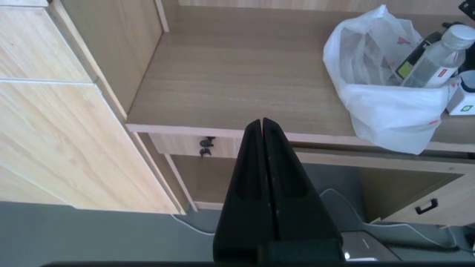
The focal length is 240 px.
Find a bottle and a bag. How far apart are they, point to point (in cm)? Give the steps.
Bottle: at (442, 58), depth ≈ 36.9 cm
Bag: at (395, 111), depth ≈ 40.6 cm
Offset across the image ≈ 9.1 cm
Depth offset = 40.6 − 36.9 = 3.7 cm
Distance = √(offset across the image² + depth offset²) = √(9.1² + 3.7²) = 9.8 cm
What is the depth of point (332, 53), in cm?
56.8
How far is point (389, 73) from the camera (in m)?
0.551
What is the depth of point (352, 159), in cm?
53.8
